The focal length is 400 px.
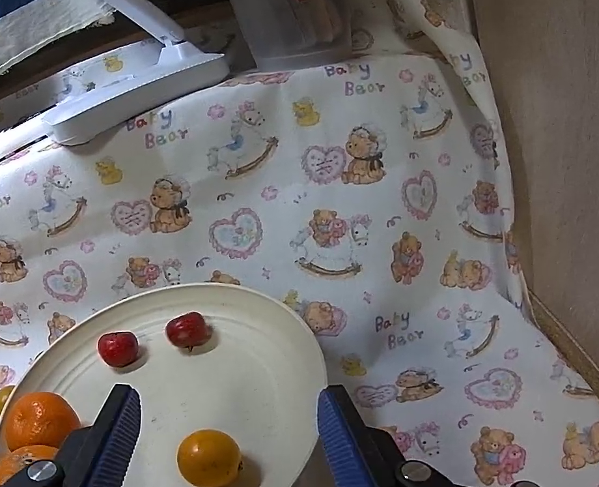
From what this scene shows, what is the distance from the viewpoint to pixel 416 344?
10.25 inches

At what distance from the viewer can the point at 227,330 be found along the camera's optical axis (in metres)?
0.247

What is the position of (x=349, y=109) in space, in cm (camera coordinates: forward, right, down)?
(25.1, 3.5, -8.8)

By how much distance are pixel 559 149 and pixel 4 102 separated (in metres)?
0.450

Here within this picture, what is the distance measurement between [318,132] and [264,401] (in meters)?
0.168

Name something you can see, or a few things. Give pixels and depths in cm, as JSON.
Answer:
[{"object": "plate", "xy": [263, 371], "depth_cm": 21.7}, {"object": "white desk lamp", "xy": [133, 111], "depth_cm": 22.8}]

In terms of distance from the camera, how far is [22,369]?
0.824 feet

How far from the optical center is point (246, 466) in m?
0.167

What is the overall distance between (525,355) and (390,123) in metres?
0.170

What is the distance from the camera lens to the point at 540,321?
242 millimetres

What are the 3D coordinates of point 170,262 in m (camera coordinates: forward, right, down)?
(0.268, -0.090, 0.012)

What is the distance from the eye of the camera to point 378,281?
257mm

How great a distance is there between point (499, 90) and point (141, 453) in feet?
1.034

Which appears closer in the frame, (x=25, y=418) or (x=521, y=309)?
(x=25, y=418)

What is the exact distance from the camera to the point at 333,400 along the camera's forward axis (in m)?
0.104

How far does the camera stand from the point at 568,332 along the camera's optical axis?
0.220 m

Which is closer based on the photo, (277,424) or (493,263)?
(277,424)

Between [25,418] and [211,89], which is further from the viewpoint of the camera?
[211,89]
